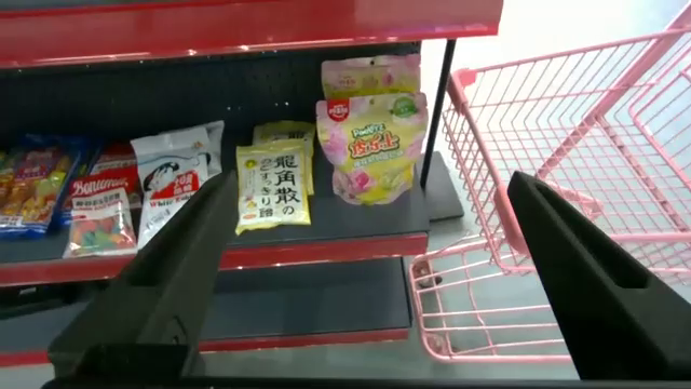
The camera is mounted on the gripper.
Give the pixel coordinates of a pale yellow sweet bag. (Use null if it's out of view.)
(x=273, y=186)
